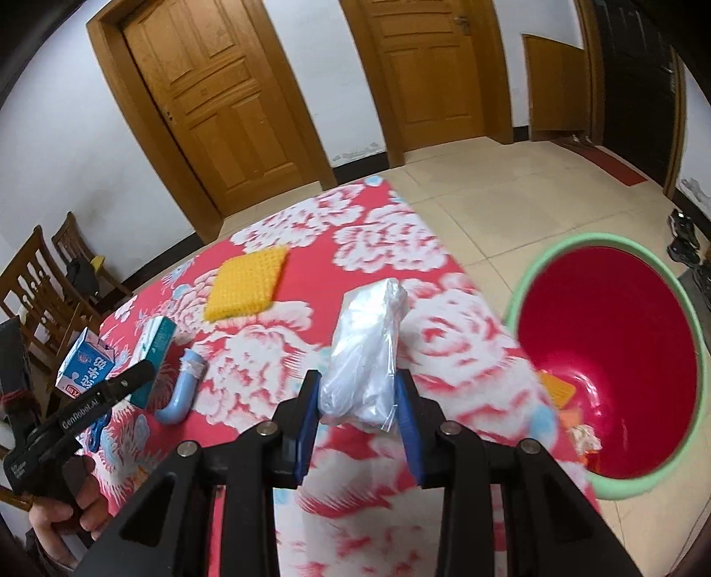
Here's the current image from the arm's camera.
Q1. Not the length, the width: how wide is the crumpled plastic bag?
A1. Approx. 1.1 inches.

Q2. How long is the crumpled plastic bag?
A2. Approx. 2.6 inches.

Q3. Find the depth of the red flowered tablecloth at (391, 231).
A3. Approx. 9.8 inches.

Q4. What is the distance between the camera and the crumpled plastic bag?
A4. Approx. 4.5 inches.

